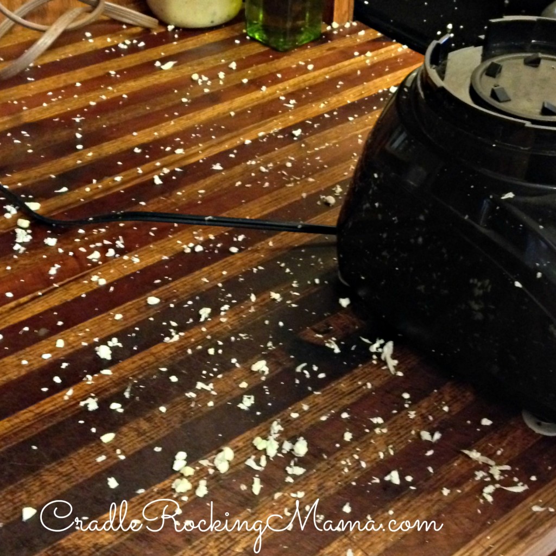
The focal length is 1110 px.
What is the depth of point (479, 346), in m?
0.584
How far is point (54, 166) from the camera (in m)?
0.781
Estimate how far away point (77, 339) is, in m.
0.653
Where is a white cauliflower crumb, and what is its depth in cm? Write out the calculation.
Location: (389, 356)
Opposite edges: (386, 342), (392, 374)
Apparent size = sqrt((392 - 386)**2 + (374 - 342)**2) = 33 px
Actual size ~ 1.9 cm
Distance from the camera = focal length * actual size / apparent size = 1110 * 1.9 / 33 = 63.9 cm
